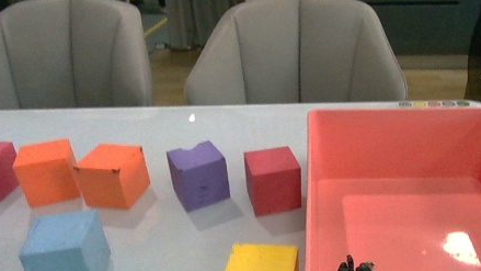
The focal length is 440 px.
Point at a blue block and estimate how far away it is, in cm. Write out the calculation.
Position in the image: (66, 250)
Endpoints: (24, 267), (106, 240)
Apparent span = sqrt((106 - 24)^2 + (267 - 240)^2) = 86 px
Physical span: about 8.0 cm
Depth = focal length * physical span / apparent span = 440 * 8.0 / 86 = 40.9 cm
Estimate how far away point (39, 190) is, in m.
0.56
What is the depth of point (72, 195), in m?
0.58
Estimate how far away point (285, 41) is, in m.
1.05
